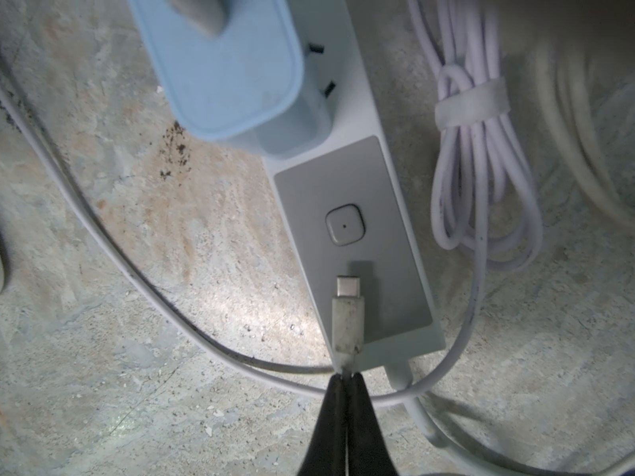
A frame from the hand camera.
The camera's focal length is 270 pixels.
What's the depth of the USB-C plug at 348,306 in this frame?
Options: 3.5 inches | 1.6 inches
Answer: 3.5 inches
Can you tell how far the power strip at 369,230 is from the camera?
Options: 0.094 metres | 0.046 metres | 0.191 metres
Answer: 0.094 metres
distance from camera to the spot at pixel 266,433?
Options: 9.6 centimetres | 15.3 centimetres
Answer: 15.3 centimetres
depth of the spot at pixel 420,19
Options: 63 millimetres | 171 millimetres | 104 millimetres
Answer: 104 millimetres
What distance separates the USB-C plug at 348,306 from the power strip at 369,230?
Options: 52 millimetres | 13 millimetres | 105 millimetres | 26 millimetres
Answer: 26 millimetres
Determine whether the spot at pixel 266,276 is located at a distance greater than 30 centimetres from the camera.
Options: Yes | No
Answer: No
